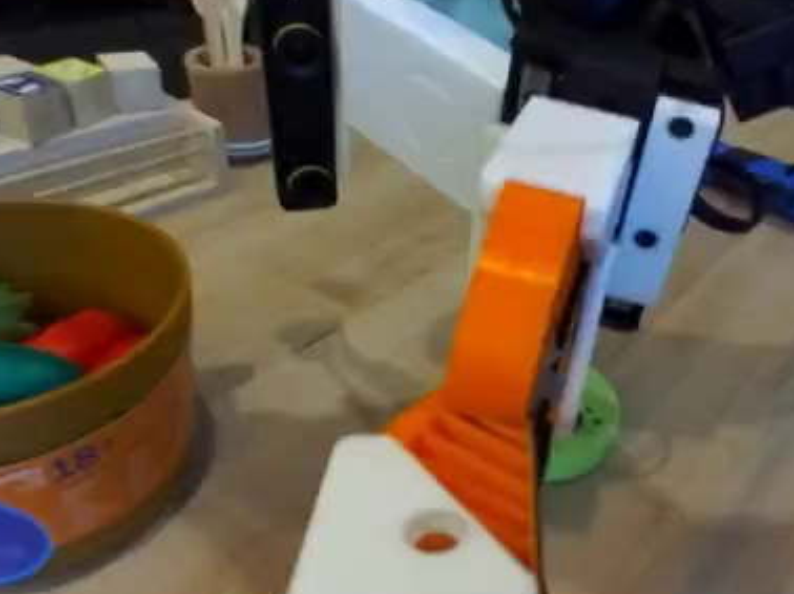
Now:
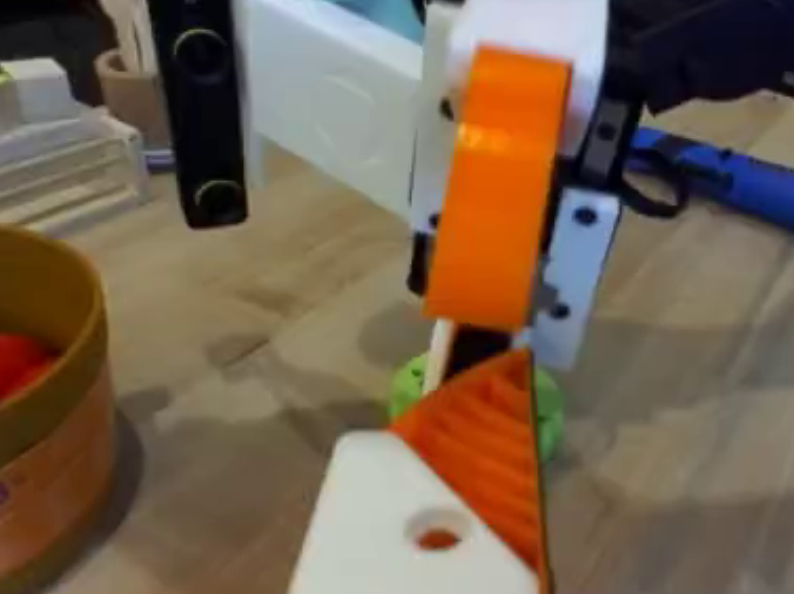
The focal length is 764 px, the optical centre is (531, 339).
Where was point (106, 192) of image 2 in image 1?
[188, 180]
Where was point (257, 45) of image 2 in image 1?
[349, 41]
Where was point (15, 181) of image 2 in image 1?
[107, 167]
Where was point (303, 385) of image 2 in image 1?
[368, 374]
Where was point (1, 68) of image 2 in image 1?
[98, 59]
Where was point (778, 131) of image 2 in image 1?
out of view
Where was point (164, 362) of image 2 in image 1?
[237, 345]
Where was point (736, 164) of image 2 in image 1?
out of view
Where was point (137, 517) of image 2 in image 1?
[207, 491]
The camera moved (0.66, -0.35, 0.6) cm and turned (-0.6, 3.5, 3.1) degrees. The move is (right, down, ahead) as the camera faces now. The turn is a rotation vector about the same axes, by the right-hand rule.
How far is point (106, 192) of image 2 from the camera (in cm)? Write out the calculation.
In image 1: (188, 180)
Lens distortion: small
Corrected for the turn = (188, 180) rotated by (0.6, -3.5, -3.1) degrees = (121, 187)
Shift in x = 121 - 106 = 15 px
Pixels from centre = 121 - 531 = -410 px
Depth = (focal length · move right - pixels from centre · move ahead) / shift = (764 · 0.66 - (-410) · 0.6) / 15 = (504.24 - (-246)) / 15 = 750.24 / 15 = 50.0 cm
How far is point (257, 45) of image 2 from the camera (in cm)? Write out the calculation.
In image 1: (349, 41)
Lens distortion: small
Corrected for the turn = (349, 41) rotated by (0.6, -3.5, -3.1) degrees = (281, 38)
Shift in x = 281 - 257 = 24 px
Pixels from centre = 281 - 531 = -250 px
Depth = (focal length · move right - pixels from centre · move ahead) / shift = (764 · 0.66 - (-250) · 0.6) / 24 = (504.24 - (-150)) / 24 = 654.24 / 24 = 27.3 cm
